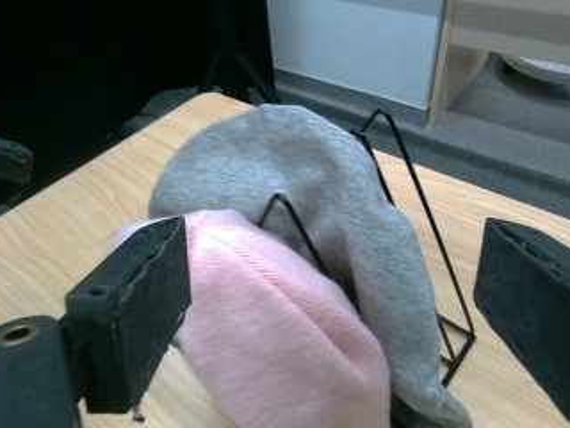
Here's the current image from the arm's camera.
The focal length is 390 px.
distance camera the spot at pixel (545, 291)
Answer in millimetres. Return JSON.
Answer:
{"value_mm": 67}
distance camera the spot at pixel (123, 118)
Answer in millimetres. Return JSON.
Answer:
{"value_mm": 1510}
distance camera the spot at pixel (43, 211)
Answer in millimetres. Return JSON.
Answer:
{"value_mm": 478}
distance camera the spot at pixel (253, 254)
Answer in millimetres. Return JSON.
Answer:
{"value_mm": 149}
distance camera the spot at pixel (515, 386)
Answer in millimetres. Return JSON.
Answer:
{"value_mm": 274}
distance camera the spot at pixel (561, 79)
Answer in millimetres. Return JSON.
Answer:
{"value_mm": 1432}
